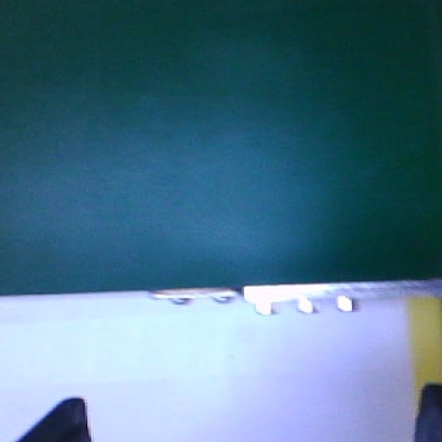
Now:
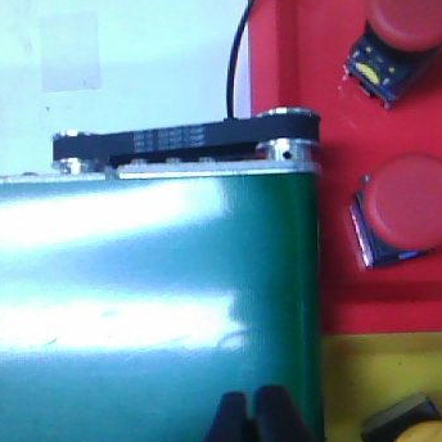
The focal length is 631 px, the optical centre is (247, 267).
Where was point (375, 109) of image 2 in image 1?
out of view
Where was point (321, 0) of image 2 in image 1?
out of view
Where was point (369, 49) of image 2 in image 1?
out of view
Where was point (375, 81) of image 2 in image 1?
out of view
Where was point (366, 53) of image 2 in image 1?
out of view
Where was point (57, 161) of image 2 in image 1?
out of view
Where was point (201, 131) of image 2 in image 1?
out of view
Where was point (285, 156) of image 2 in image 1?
out of view
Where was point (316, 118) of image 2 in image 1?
out of view
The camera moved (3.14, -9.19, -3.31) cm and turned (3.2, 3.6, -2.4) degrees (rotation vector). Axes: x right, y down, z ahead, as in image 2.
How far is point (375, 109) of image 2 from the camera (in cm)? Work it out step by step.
Same point in image 1: out of view, so can't triangulate
Depth by eye ~ 31.9 cm
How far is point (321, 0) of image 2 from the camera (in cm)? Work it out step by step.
Same point in image 1: out of view, so can't triangulate
Depth by eye ~ 32.3 cm
